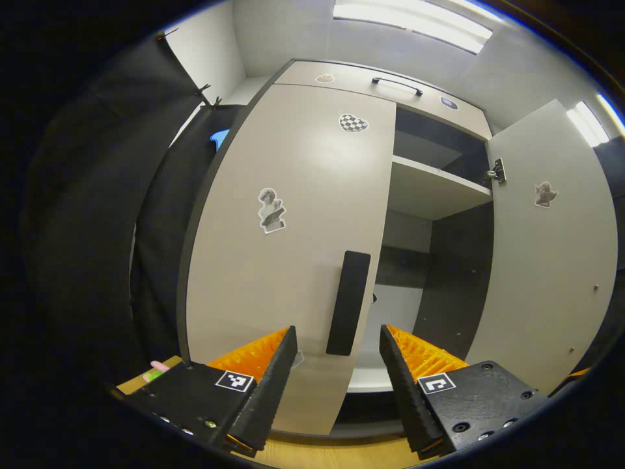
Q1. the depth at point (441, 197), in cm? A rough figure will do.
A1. 37 cm

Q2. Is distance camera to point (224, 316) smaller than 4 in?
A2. No

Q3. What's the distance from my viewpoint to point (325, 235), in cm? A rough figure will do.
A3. 25 cm

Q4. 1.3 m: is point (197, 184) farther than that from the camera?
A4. No

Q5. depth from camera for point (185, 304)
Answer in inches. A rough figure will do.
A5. 9 in

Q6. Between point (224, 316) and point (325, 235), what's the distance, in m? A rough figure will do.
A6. 0.18 m

